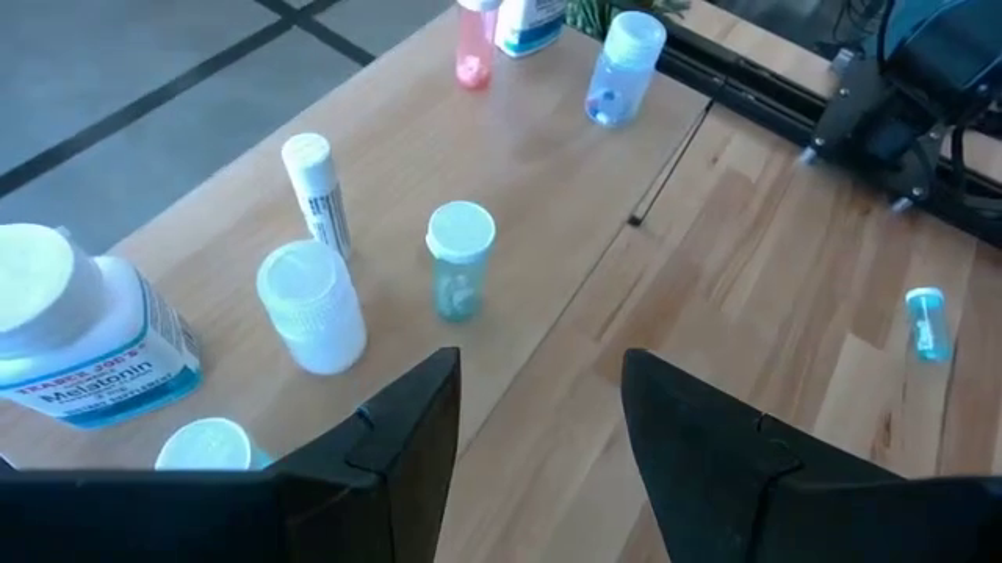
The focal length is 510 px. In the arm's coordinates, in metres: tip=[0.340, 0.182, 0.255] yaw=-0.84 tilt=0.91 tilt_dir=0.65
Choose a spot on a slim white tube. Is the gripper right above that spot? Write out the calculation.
Slim white tube: pixel (318, 191)
Where the gripper would land: (478, 528)
Error right in the picture ≈ -0.081 m
Error up in the picture ≈ 0.100 m
Picture right, in the arm's axes = (cos(yaw), sin(yaw)) = (cos(-0.84), sin(-0.84)) = (0.667, -0.745)
Picture up, in the arm's axes = (-sin(yaw), cos(yaw)) = (0.745, 0.667)
Move = error right · picture right + error up · picture up = -0.081 · (0.667, -0.745) + 0.100 · (0.745, 0.667) = (0.020, 0.127) m
Goal = tip + move = (0.340, 0.182) + (0.020, 0.127) = (0.360, 0.309) m
Distance to move = √(0.020² + 0.127²) = 0.129 m
Lined up (within 0.02 m)? 0.129 ≥ 0.02, so no
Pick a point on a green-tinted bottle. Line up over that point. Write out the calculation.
Green-tinted bottle: pixel (459, 261)
Where the gripper would land: (478, 528)
Error right in the picture ≈ -0.021 m
Error up in the picture ≈ 0.071 m
Picture right, in the arm's axes = (cos(yaw), sin(yaw)) = (cos(-0.84), sin(-0.84)) = (0.667, -0.745)
Picture up, in the arm's axes = (-sin(yaw), cos(yaw)) = (0.745, 0.667)
Move = error right · picture right + error up · picture up = -0.021 · (0.667, -0.745) + 0.071 · (0.745, 0.667) = (0.039, 0.063) m
Goal = tip + move = (0.340, 0.182) + (0.039, 0.063) = (0.379, 0.245) m
Distance to move = √(0.039² + 0.063²) = 0.074 m
Lined up before the move (within 0.02 m)? 0.074 ≥ 0.02, so no
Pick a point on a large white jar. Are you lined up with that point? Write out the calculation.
Large white jar: pixel (71, 338)
Where the gripper would land: (478, 528)
Error right in the picture ≈ -0.141 m
Error up in the picture ≈ 0.027 m
Picture right, in the arm's axes = (cos(yaw), sin(yaw)) = (cos(-0.84), sin(-0.84)) = (0.667, -0.745)
Picture up, in the arm's axes = (-sin(yaw), cos(yaw)) = (0.745, 0.667)
Move = error right · picture right + error up · picture up = -0.141 · (0.667, -0.745) + 0.027 · (0.745, 0.667) = (-0.074, 0.123) m
Goal = tip + move = (0.340, 0.182) + (-0.074, 0.123) = (0.266, 0.305) m
Distance to move = √((-0.074)² + 0.123²) = 0.144 m
Lined up (within 0.02 m)? 0.144 ≥ 0.02, so no
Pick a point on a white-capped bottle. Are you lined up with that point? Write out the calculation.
White-capped bottle: pixel (310, 307)
Where the gripper would land: (478, 528)
Error right in the picture ≈ -0.072 m
Error up in the picture ≈ 0.046 m
Picture right, in the arm's axes = (cos(yaw), sin(yaw)) = (cos(-0.84), sin(-0.84)) = (0.667, -0.745)
Picture up, in the arm's axes = (-sin(yaw), cos(yaw)) = (0.745, 0.667)
Move = error right · picture right + error up · picture up = -0.072 · (0.667, -0.745) + 0.046 · (0.745, 0.667) = (-0.014, 0.084) m
Goal = tip + move = (0.340, 0.182) + (-0.014, 0.084) = (0.326, 0.266) m
Distance to move = √((-0.014)² + 0.084²) = 0.085 m
Lined up (within 0.02 m)? 0.085 ≥ 0.02, so no
